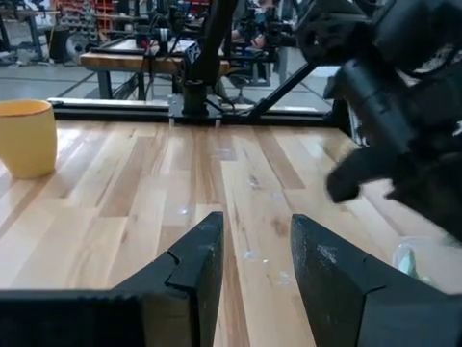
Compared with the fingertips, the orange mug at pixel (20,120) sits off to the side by 303 mm left.
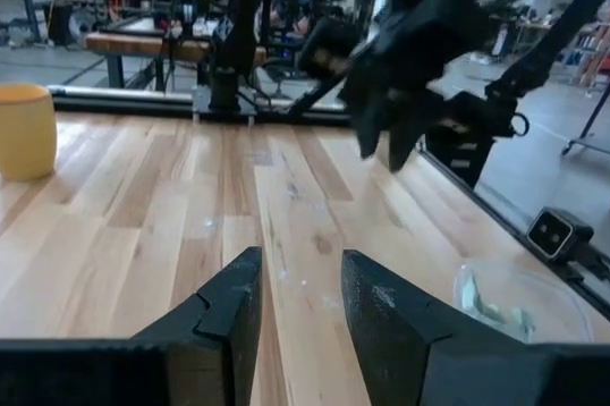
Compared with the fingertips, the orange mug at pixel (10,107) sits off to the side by 307 mm left.
